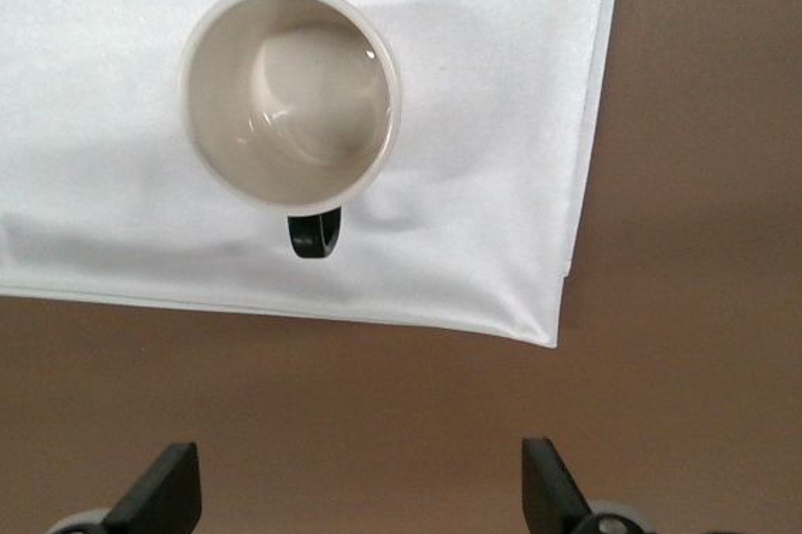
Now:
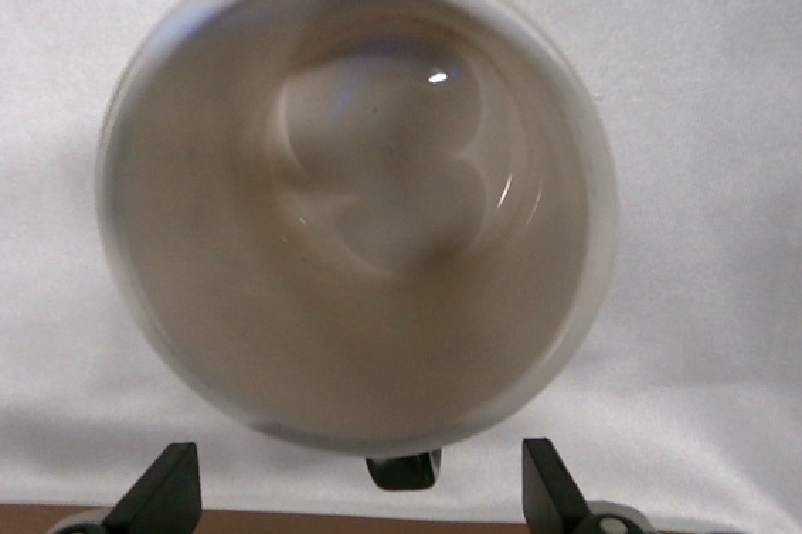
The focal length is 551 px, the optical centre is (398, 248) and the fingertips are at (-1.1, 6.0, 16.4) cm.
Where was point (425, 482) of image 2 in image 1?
[321, 251]
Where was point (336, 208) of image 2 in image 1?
[289, 117]
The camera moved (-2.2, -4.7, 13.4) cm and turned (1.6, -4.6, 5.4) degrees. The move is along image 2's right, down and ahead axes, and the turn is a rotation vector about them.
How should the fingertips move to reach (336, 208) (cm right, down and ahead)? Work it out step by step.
Same point in image 1: (289, 117)
Lens distortion: small
Without the rotation = (289, 117) rotated by (-1.6, 4.6, -5.4) degrees = (324, 143)
Shift in y = 143 - 208 = -65 px
Pixels from centre = 143 - 248 = -105 px
Depth = (focal length × move down - pixels from centre × move ahead) / shift = (551 × (-4.7) - (-105) × 13.4) / (-65) = (-2589.7 - (-1407)) / (-65) = -1182.7 / (-65) = 18.2 cm
Right of the camera = (x - centre x) × depth / focal length = (336 - 398) × 18.2 / 551 = -2.0 cm
Down from the camera = (y - centre y) × depth / focal length = (208 - 248) × 18.2 / 551 = -1.3 cm
From the fingertips = (right, down, depth) - fingertips = (-2.0, -1.3, 18.2) - (-1.1, 6.0, 16.4) = (-0.9, -7.3, 1.8) cm
Between the fingers? no
